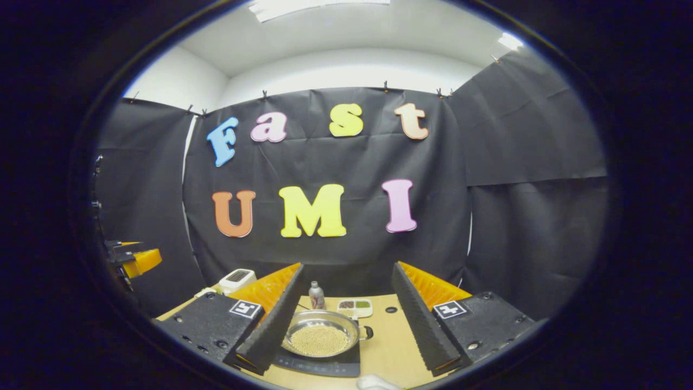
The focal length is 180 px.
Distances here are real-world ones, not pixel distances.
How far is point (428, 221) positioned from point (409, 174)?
29.2cm

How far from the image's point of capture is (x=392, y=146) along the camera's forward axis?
2.886 feet

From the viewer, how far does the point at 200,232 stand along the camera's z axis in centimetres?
82.6

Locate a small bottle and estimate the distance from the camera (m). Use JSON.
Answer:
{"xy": [316, 297], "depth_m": 0.602}

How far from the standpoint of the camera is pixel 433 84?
965 mm

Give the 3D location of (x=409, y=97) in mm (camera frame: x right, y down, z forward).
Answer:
(407, -772, 919)

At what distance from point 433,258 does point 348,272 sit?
1.512 ft

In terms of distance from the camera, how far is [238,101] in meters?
0.981

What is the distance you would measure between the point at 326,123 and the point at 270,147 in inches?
14.23

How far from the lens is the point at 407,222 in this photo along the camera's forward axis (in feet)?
2.711

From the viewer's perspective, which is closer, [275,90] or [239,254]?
[239,254]

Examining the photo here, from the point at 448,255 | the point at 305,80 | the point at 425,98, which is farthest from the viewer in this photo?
the point at 305,80

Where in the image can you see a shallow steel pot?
[319,337]

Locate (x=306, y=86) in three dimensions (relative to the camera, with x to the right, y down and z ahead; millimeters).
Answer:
(-309, -970, 1018)

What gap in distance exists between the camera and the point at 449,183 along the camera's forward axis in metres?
0.818

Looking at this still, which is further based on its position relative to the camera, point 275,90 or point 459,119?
point 275,90

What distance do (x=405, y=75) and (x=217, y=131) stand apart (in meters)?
1.501

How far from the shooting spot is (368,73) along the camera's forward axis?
1.019 metres

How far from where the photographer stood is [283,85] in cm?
101.4

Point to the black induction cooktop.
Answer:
[330, 366]
